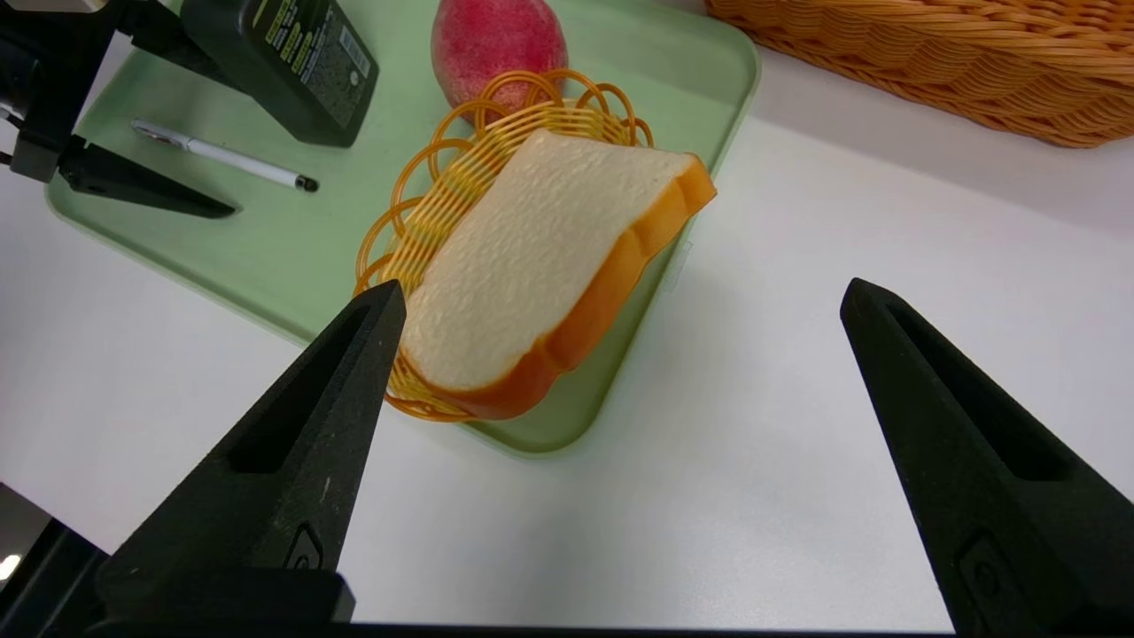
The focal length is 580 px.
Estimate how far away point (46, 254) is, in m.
0.355
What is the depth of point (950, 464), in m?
0.078
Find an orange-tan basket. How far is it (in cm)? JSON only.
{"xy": [1017, 63], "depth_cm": 24.3}
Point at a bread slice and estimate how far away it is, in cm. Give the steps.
Position in the image: (588, 202)
Endpoints: (438, 396), (635, 147)
Size in the image = sqrt((635 - 438)^2 + (396 - 147)^2) = 318 px
Physical size ≈ 13.0 cm
Depth = focal length * physical size / size in the image = 580 * 13.0 / 318 = 23.7 cm
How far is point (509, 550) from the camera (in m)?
0.278
